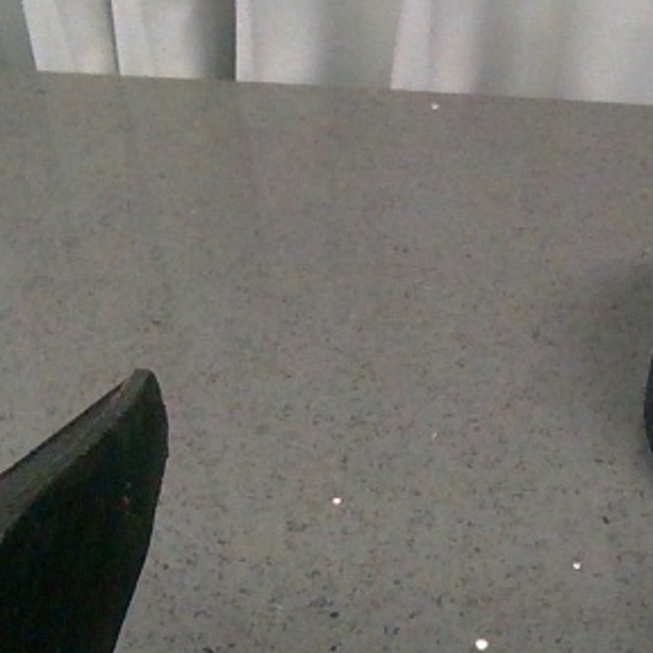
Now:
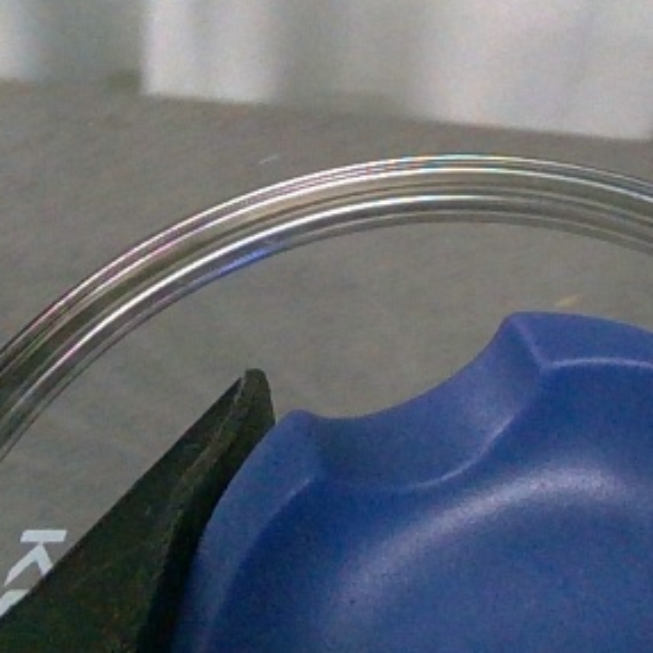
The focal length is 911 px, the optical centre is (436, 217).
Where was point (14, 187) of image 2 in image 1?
[321, 137]
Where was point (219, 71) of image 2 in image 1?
[439, 74]
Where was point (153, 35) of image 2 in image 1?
[400, 49]
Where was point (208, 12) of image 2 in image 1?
[436, 31]
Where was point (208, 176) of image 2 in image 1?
[438, 131]
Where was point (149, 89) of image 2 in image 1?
[392, 90]
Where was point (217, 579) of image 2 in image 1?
on the gripper
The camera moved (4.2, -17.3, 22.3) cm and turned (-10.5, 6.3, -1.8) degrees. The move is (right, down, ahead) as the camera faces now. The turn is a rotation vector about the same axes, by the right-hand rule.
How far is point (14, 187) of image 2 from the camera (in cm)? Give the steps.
In image 1: (321, 137)
Lens distortion: small
Corrected for the turn = (321, 137) rotated by (10.5, -6.3, 1.8) degrees = (217, -45)
Parallax in y = -45 - 187 = -232 px
Pixels from centre = -45 - 217 = -262 px
Depth = (focal length * move down - pixels from centre * move ahead) / parallax = (911 * (-17.3) - (-262) * 22.3) / (-232) = (-15760.3 - (-5842.6)) / (-232) = -9917.7 / (-232) = 42.7 cm
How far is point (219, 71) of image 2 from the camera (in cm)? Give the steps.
In image 1: (439, 74)
Lens distortion: small
Corrected for the turn = (439, 74) rotated by (10.5, -6.3, 1.8) degrees = (343, -107)
Parallax in y = -107 - 71 = -178 px
Pixels from centre = -107 - 217 = -324 px
Depth = (focal length * move down - pixels from centre * move ahead) / parallax = (911 * (-17.3) - (-324) * 22.3) / (-178) = (-15760.3 - (-7225.2)) / (-178) = -8535.1 / (-178) = 48.0 cm
